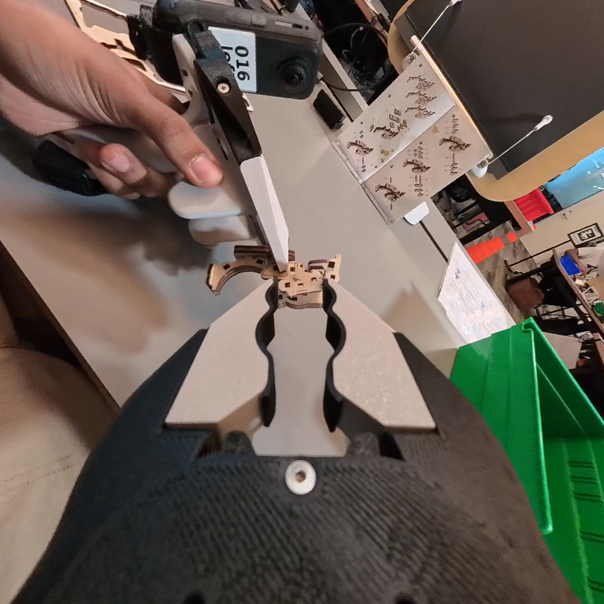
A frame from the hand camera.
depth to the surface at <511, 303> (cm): 360.5
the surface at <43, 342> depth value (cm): 18.9
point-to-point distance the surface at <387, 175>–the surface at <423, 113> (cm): 9.3
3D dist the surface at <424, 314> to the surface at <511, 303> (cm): 425.7
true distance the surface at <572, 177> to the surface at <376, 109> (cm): 638.4
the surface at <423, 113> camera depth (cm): 38.3
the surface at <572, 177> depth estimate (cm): 442.4
